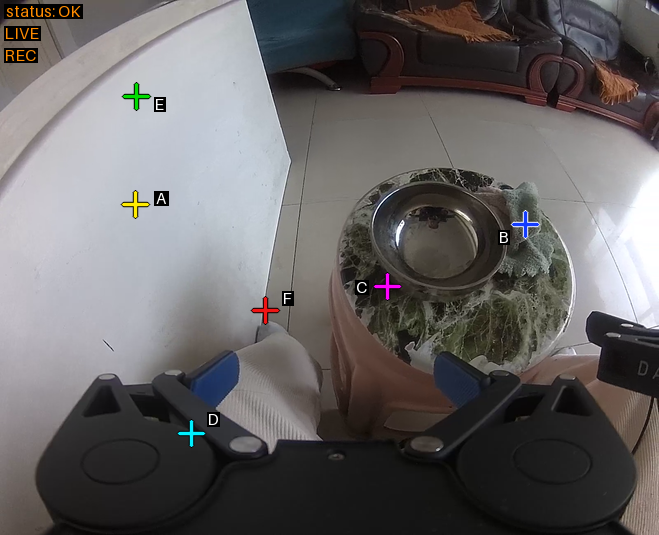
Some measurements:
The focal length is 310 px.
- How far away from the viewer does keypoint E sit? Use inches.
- 12.8 in
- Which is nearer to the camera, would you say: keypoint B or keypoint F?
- Keypoint B
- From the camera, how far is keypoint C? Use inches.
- 12.7 in
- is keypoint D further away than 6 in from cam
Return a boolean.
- False
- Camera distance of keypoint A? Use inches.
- 14.4 in
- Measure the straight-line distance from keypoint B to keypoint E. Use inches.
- 21.8 in
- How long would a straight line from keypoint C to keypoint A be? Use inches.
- 14.5 in
